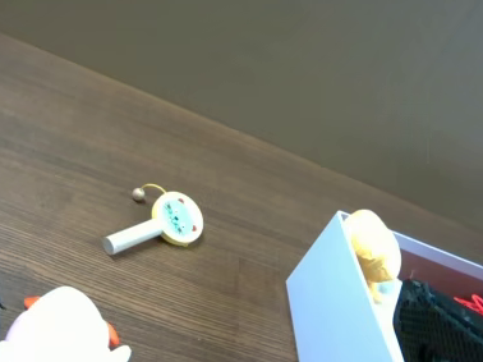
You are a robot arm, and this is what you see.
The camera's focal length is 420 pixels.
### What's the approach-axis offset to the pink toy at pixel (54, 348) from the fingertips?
The along-axis distance from the fingertips to the pink toy at pixel (54, 348) works out to 7.2 cm.

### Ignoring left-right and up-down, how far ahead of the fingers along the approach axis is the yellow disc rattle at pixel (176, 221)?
Ignoring sideways offset, the yellow disc rattle at pixel (176, 221) is ahead of the fingertips along the tool axis by 23.3 cm.

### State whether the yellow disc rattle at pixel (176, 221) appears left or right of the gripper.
The lateral correction needed for the yellow disc rattle at pixel (176, 221) is to the left.

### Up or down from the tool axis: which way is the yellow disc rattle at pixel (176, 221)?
For pointing at the yellow disc rattle at pixel (176, 221), the required vertical shift in the gripper's frame is down.

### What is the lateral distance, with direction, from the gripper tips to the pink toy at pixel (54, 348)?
The left/right displacement of the pink toy at pixel (54, 348) relative to the tool tip is 7.2 cm to the left.

